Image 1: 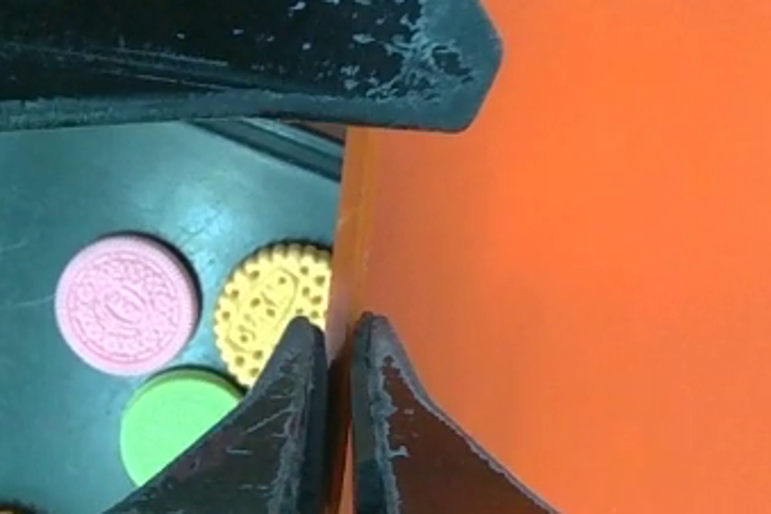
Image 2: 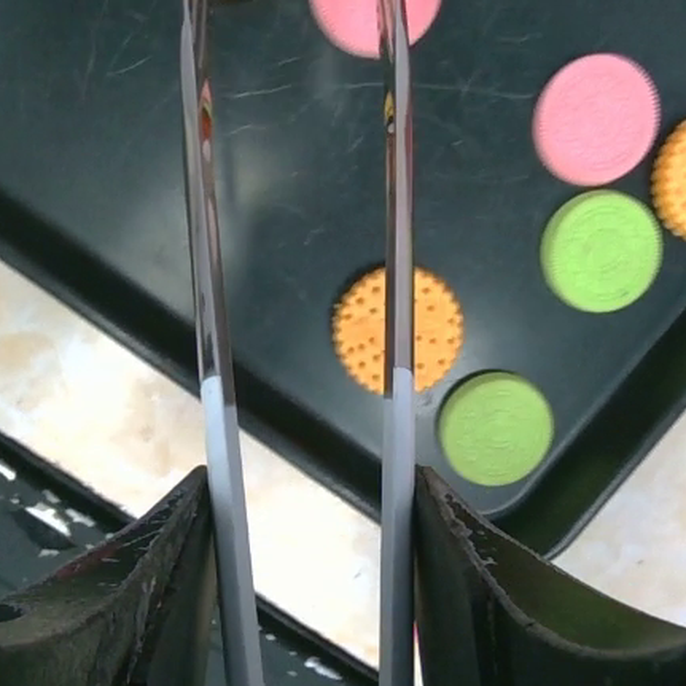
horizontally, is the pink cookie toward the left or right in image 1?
left
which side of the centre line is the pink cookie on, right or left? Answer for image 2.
right
